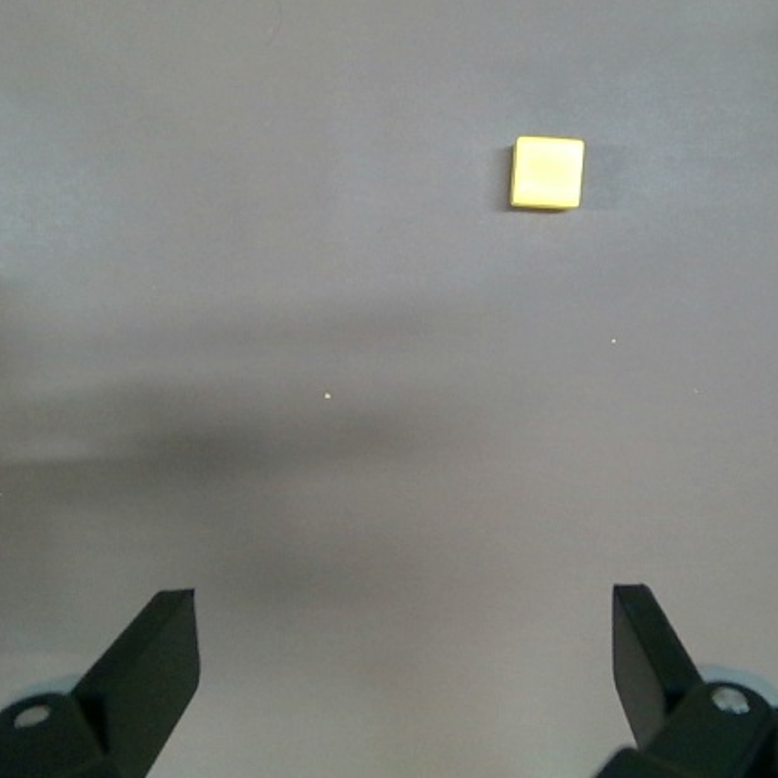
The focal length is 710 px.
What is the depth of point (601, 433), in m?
0.604
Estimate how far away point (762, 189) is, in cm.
56.7
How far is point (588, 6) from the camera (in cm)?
55.0
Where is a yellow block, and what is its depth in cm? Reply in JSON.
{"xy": [546, 165], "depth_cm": 53.0}
